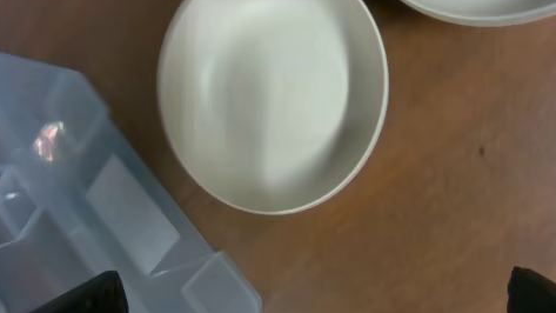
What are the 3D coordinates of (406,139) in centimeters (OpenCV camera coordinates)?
(10.5, -1.4, 30.3)

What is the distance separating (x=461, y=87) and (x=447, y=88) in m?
0.010

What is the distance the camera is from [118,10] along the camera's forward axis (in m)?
0.422

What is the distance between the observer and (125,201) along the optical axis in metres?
0.442

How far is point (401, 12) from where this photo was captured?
0.294m

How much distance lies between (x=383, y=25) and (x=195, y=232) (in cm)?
27.2

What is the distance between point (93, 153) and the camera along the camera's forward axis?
0.456 m

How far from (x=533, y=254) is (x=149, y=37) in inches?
15.89

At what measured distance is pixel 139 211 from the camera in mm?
435

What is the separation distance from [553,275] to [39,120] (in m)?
0.503

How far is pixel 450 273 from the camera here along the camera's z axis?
299mm

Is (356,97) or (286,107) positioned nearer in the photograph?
(356,97)

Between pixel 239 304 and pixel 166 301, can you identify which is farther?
pixel 166 301

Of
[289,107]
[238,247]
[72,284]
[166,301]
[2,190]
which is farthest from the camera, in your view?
[2,190]

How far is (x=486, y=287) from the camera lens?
0.288m

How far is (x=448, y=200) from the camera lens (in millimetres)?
293

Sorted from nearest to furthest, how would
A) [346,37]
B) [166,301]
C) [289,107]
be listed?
[346,37] → [289,107] → [166,301]

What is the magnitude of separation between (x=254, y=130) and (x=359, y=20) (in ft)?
0.454

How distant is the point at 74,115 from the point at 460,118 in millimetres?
415

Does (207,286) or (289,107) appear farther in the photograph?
(207,286)

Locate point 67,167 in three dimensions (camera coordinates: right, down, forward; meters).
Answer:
(-0.252, 0.013, 0.478)

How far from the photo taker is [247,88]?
36.1 cm

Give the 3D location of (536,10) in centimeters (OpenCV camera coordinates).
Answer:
(16.6, -9.4, 23.0)
